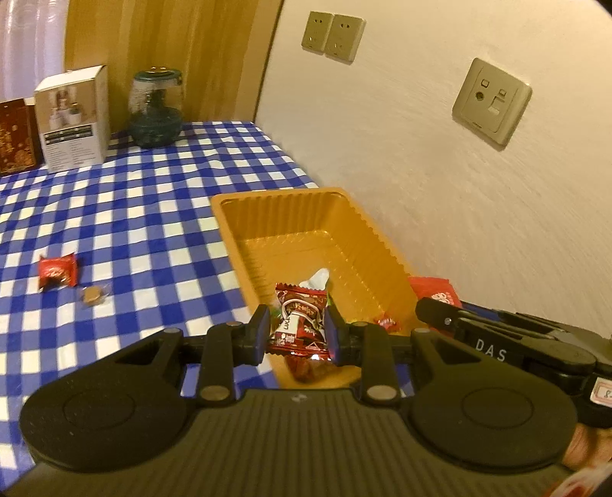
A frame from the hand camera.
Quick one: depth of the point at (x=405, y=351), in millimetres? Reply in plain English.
The depth of the point at (x=405, y=351) is 91 millimetres.
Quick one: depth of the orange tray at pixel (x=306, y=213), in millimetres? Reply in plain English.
The depth of the orange tray at pixel (x=306, y=213) is 436 millimetres.
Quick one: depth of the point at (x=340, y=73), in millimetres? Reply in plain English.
The depth of the point at (x=340, y=73) is 450 millimetres.
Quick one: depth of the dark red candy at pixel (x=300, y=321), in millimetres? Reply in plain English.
The depth of the dark red candy at pixel (x=300, y=321) is 146 millimetres.
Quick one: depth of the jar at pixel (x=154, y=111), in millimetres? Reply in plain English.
The depth of the jar at pixel (x=154, y=111) is 486 millimetres.
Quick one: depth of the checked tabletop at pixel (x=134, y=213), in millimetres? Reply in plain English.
The depth of the checked tabletop at pixel (x=134, y=213) is 392 millimetres.
